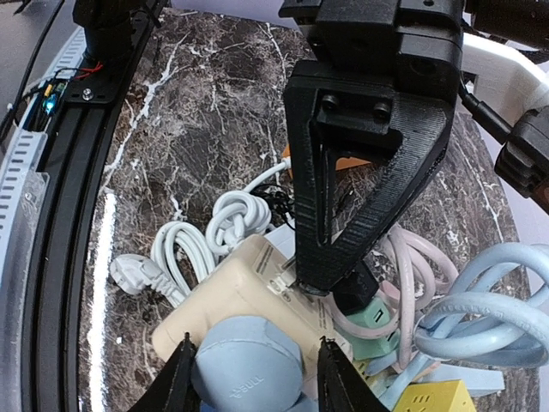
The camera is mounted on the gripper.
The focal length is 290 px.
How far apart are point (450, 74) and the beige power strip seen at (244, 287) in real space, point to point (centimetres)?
9 cm
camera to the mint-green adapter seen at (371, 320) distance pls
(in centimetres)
18 cm
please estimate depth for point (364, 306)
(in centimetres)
18 cm
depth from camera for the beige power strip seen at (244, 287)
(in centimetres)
9 cm
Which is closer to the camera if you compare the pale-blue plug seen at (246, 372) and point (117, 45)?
the pale-blue plug seen at (246, 372)
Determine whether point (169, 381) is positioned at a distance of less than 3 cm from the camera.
no
